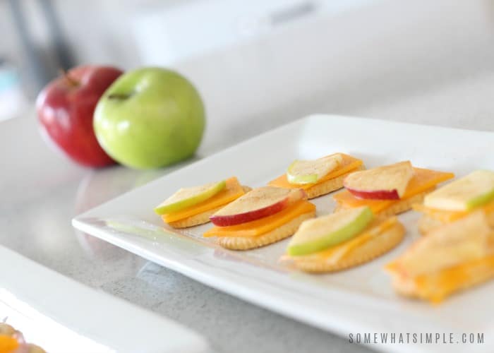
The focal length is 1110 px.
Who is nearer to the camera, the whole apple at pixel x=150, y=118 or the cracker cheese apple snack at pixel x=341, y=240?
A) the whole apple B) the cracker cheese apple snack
B) the cracker cheese apple snack
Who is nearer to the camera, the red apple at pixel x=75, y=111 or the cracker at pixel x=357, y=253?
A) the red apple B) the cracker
B) the cracker
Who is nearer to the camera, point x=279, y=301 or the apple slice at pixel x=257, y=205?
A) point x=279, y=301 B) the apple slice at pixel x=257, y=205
A) point x=279, y=301
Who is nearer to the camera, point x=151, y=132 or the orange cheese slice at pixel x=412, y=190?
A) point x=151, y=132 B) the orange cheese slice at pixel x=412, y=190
B) the orange cheese slice at pixel x=412, y=190
